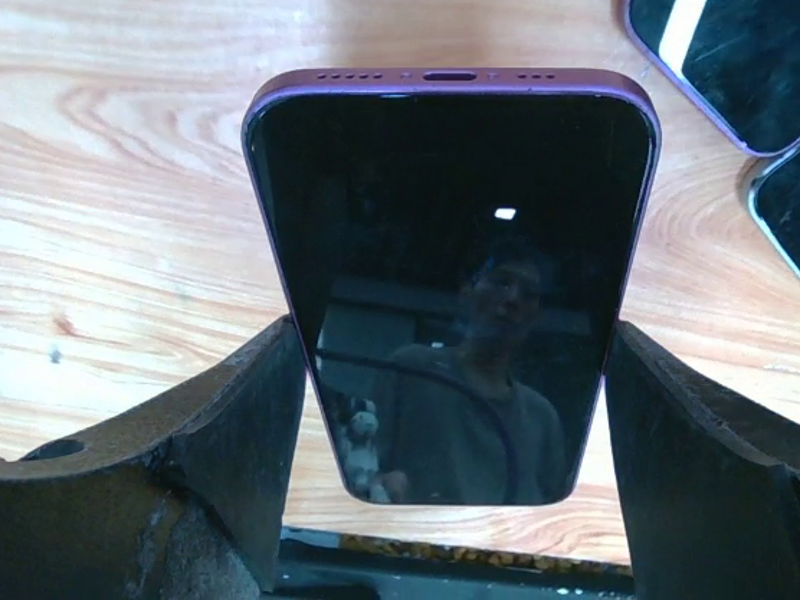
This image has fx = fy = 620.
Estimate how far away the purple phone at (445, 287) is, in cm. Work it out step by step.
Physical size ≈ 6.8 cm
Edges: (282, 287), (625, 287)
Size in the image = 625 - 282 = 343 px
Distance from the camera = focal length * physical size / size in the image = 620 * 6.8 / 343 = 12.3 cm
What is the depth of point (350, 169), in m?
0.106
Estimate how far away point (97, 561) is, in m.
0.061
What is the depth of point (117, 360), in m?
0.222
